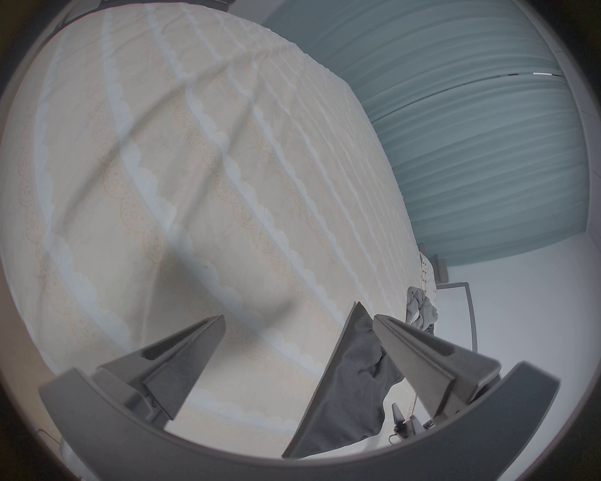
**Work out how far the surface at column 233, row 269 is from the camera's viewpoint. In inches, please. Answer in JSON.**
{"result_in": 4.9}

**How far is the surface at column 307, row 122 from the surface at column 344, row 195, in inches? Answer in JSON.**
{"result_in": 5.9}

**I want to know how far the surface at column 233, row 269 is from the surface at column 306, row 159. In inches, please. Answer in JSON.**
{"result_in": 7.2}

**Can you see whether the surface at column 306, row 159 or the surface at column 192, row 197 is farther from the camera? Answer in JSON.**
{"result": "surface at column 306, row 159"}

**What's the length of the vector from the surface at column 253, row 146 to the surface at column 192, row 197, in inches? Answer in JSON.**
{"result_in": 3.6}

